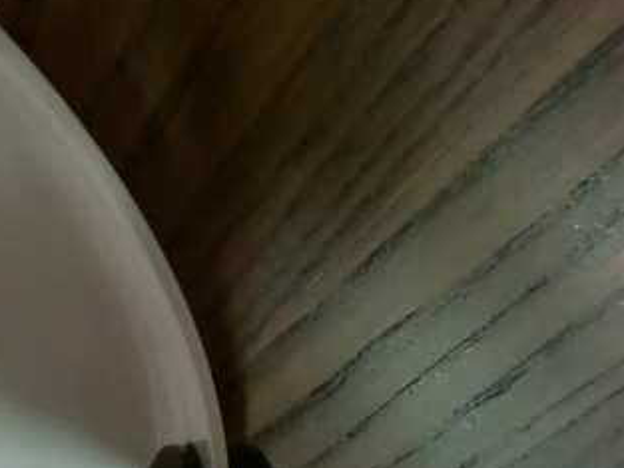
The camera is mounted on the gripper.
Is it the case that the surface at (441, 64) lies farther from the camera than the surface at (583, 385)?
A. Yes
B. No
B.
How far back from the lens is the surface at (549, 265)?
A. 42.4 cm
B. 9.1 cm
C. 19.6 cm
B.
Please give distance of the surface at (16, 202) from the surface at (158, 359).
A. 13.1 cm
B. 4.8 cm
C. 2.9 cm
D. 7.9 cm
C.
I'd like the distance from the camera to the surface at (158, 359).
A. 8.8 cm
B. 13.5 cm
A.
